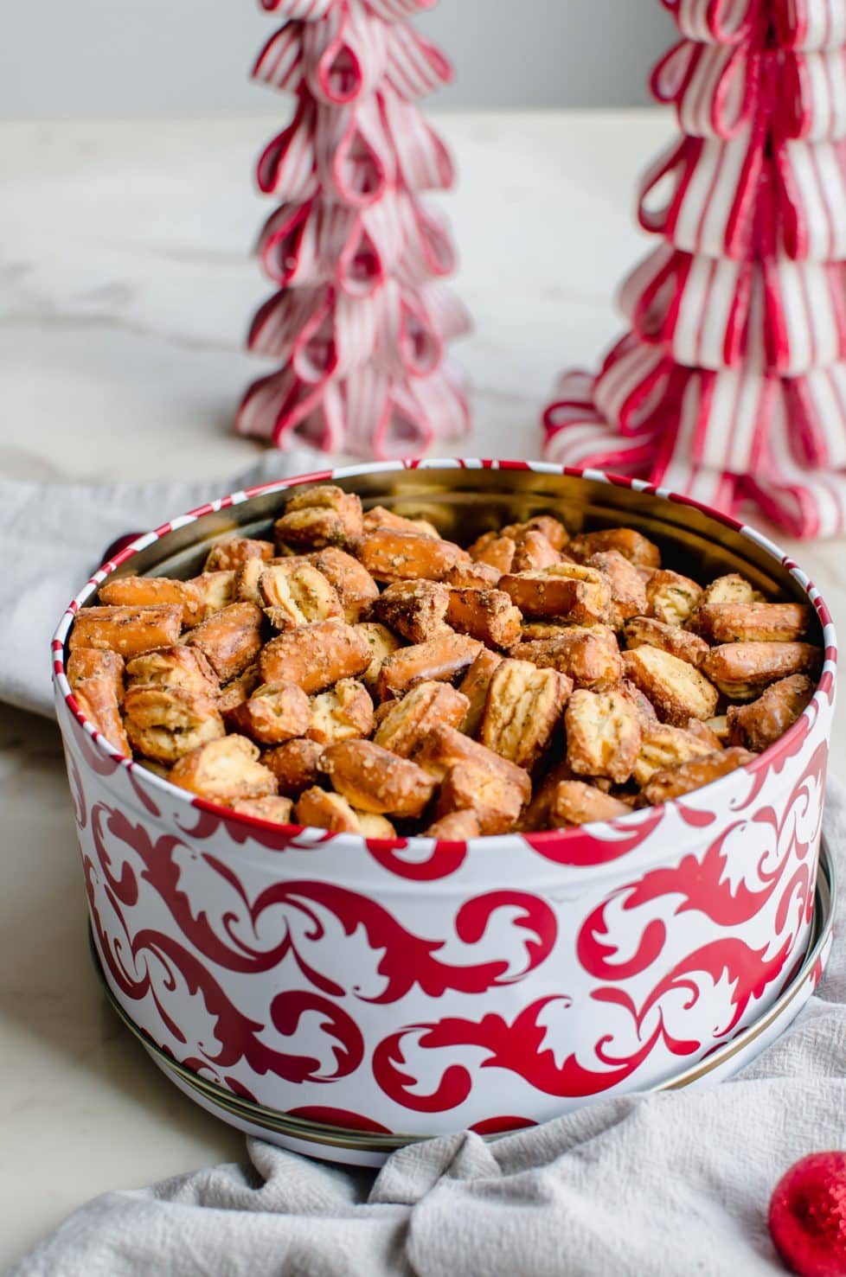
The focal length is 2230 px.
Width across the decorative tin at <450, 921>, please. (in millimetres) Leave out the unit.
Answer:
164
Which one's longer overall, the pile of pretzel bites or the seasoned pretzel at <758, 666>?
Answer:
pile of pretzel bites
